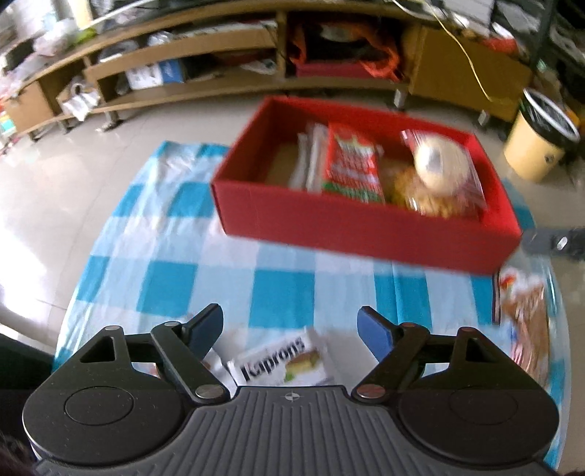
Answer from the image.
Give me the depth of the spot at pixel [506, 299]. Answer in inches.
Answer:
9in
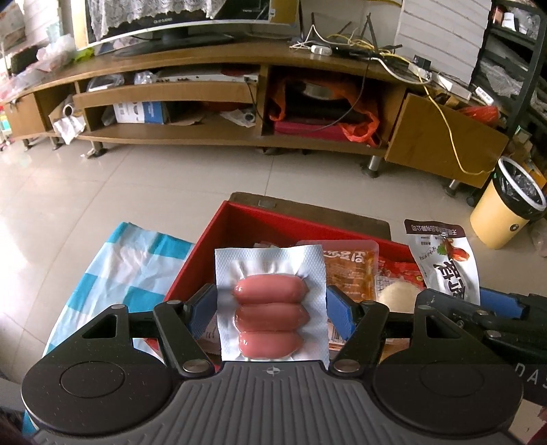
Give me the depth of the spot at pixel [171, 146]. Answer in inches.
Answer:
36in
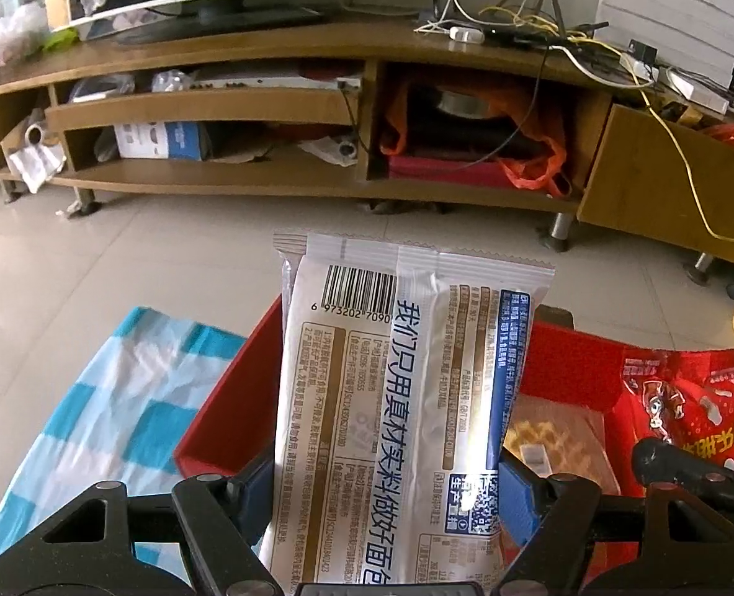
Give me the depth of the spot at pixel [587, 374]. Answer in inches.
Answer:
13in
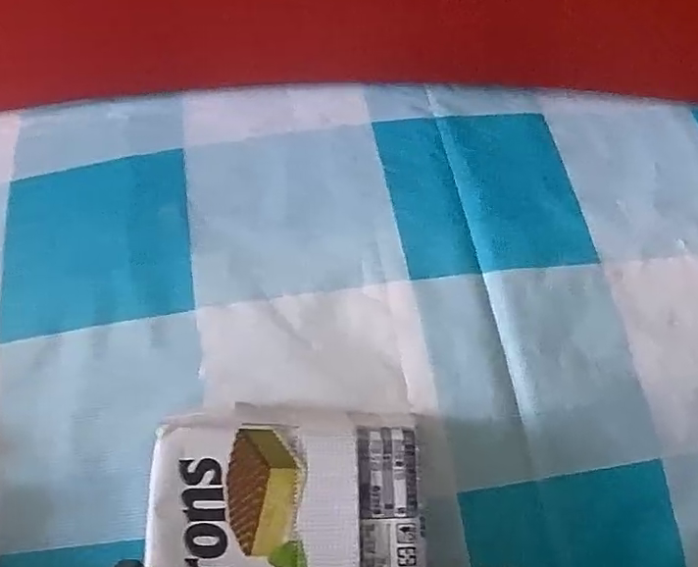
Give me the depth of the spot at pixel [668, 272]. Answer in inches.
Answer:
8in
